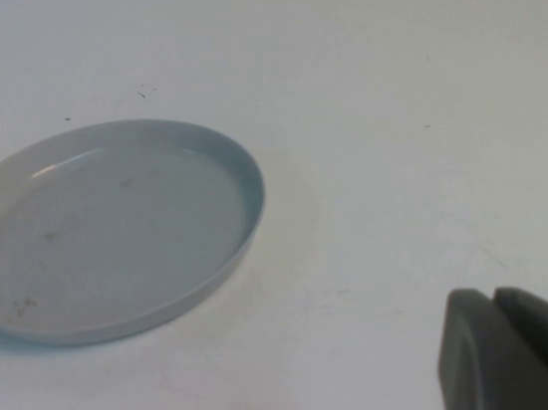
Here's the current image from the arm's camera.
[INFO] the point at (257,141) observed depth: 434 millimeters
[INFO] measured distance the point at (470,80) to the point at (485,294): 232 millimeters
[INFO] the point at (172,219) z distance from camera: 364 millimeters
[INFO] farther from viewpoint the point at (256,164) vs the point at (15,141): the point at (15,141)
